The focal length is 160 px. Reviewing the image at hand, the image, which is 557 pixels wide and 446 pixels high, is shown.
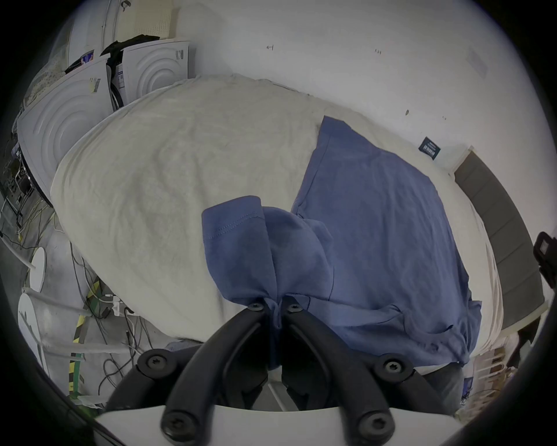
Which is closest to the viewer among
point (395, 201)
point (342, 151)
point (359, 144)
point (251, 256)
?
point (251, 256)

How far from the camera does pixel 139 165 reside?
0.719 feet

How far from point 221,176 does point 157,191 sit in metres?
0.104

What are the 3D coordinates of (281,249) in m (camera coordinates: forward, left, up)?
(0.127, -0.002, -0.020)

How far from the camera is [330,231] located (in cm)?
22.9

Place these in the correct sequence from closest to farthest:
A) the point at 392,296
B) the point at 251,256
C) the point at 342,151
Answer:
the point at 251,256 → the point at 392,296 → the point at 342,151

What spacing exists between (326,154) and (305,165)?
0.257 feet

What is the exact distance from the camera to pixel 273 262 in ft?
0.396

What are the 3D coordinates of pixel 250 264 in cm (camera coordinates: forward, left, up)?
(11.0, 2.0, -2.8)

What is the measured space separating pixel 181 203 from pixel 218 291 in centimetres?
12.8

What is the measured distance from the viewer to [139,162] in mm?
223

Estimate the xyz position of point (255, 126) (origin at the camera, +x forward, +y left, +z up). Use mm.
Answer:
(350, 55, 233)

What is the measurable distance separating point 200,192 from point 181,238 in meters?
0.075

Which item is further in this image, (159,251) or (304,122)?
(304,122)

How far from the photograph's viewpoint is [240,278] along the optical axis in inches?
4.28

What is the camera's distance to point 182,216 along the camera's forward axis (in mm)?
191

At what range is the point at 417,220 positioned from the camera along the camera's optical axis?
29.9 centimetres

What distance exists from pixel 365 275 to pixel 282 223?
15.3cm

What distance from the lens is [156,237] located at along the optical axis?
0.559ft

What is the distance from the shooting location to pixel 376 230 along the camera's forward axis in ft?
0.819

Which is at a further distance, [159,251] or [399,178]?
[399,178]

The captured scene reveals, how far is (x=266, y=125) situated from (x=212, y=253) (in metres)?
0.366

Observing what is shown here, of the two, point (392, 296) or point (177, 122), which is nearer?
point (392, 296)
